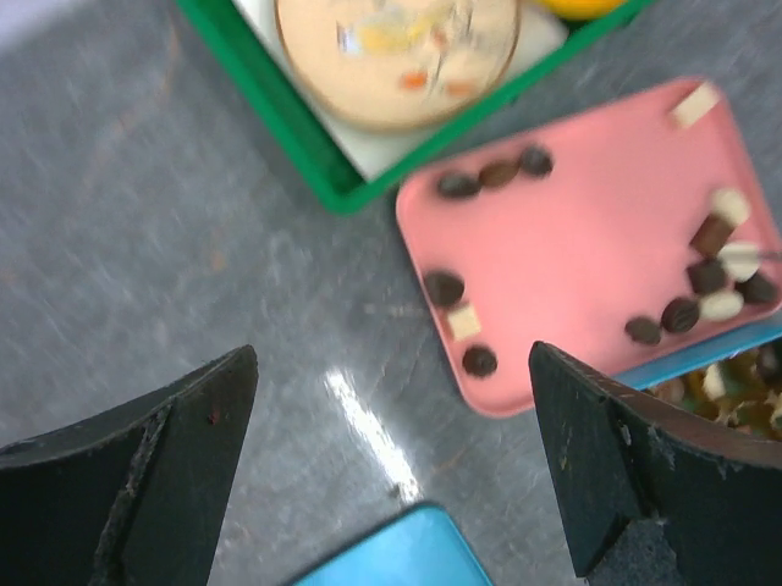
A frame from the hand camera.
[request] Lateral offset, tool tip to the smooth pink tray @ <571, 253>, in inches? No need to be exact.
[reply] Roughly 6 inches right.
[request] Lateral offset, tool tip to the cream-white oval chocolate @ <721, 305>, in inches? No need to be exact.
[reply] Roughly 11 inches right.
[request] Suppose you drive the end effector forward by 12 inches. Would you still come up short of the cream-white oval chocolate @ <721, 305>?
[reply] nope
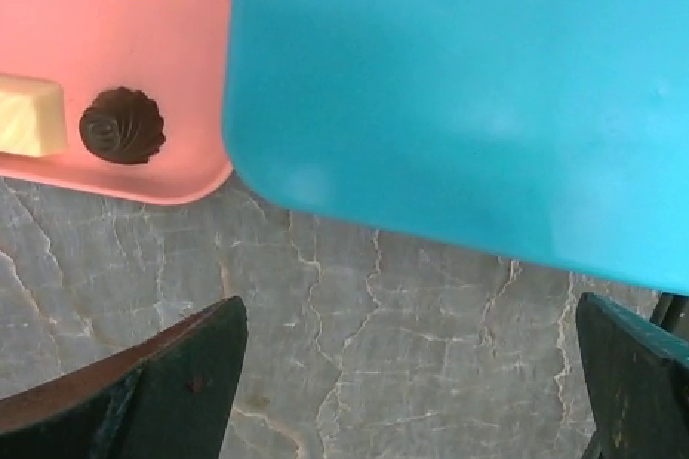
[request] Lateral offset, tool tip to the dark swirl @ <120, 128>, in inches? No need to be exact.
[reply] Roughly 4 inches left.
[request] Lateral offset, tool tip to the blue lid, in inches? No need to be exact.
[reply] Roughly 2 inches right.
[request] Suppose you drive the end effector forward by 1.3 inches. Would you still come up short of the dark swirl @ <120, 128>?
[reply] yep
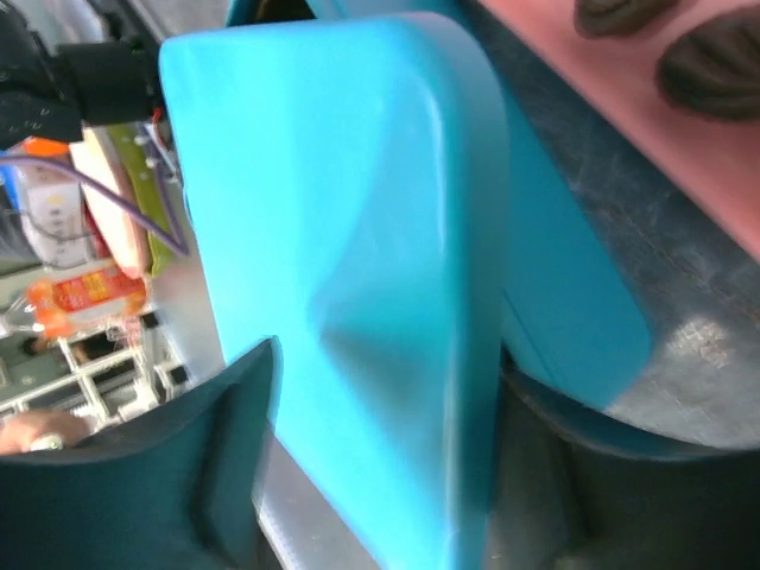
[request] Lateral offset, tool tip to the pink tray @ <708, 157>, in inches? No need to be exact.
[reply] Roughly 3 inches right.
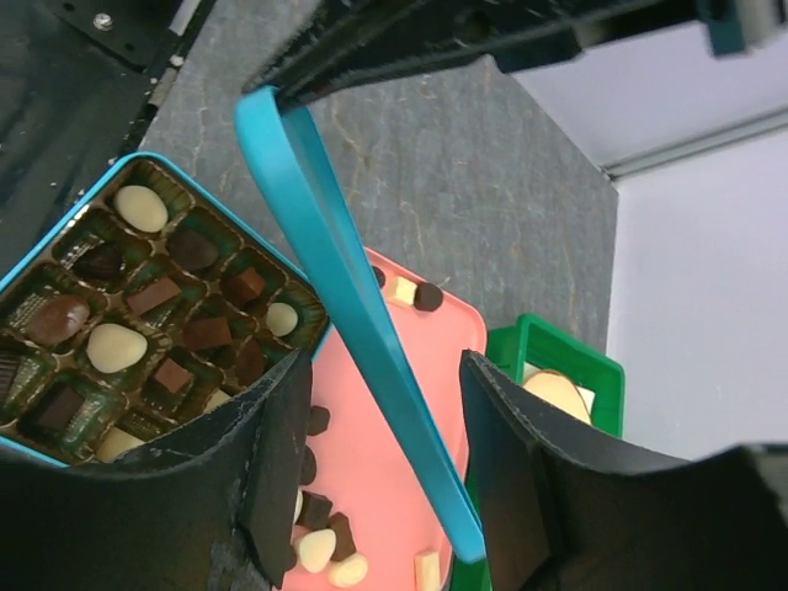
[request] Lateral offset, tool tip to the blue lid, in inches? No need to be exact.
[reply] Roughly 1 inch left.
